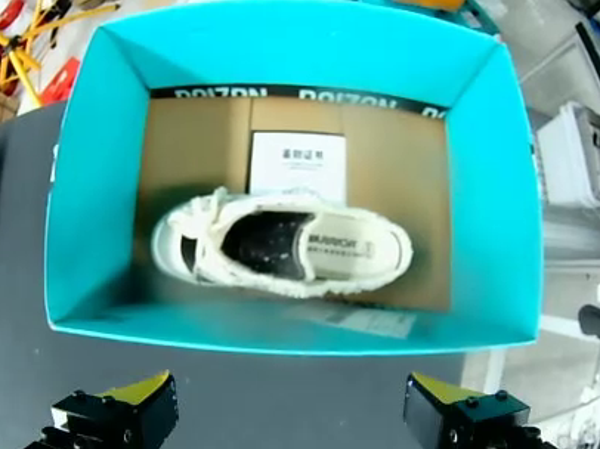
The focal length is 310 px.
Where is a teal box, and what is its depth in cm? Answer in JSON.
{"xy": [150, 52], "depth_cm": 24.8}
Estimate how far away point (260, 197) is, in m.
0.262
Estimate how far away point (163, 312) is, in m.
0.276
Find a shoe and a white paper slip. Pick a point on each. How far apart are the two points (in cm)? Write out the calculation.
Shoe: pixel (290, 244), depth ≈ 25.7 cm
White paper slip: pixel (287, 160), depth ≈ 34.6 cm
Difference in the image plane ≈ 10.6 cm
Depth difference = 34.6 - 25.7 = 8.9 cm
Distance = √(difference in the image plane² + depth difference²) = √(10.6² + 8.9²) = 13.8 cm
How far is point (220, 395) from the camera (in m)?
0.351
